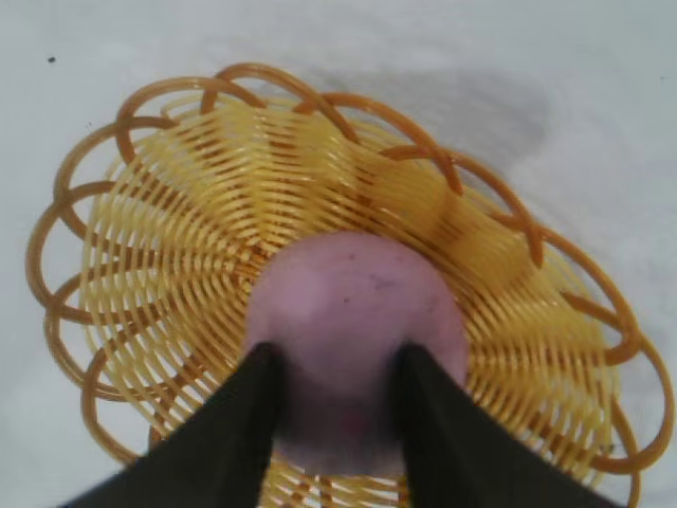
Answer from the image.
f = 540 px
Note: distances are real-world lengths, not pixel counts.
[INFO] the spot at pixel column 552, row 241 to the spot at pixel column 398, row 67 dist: 8 cm
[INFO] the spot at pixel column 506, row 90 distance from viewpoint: 19 cm
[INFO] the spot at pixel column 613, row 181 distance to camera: 19 cm
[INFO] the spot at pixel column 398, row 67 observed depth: 20 cm
